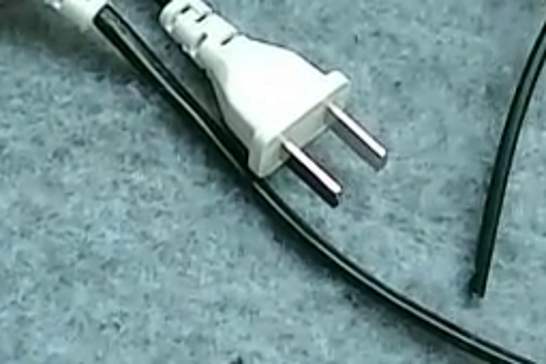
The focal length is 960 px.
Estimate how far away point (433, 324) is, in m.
0.185
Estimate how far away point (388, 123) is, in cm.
19.8
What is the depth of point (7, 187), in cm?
18.8
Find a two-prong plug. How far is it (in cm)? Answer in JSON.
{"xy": [281, 101], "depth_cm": 18.4}
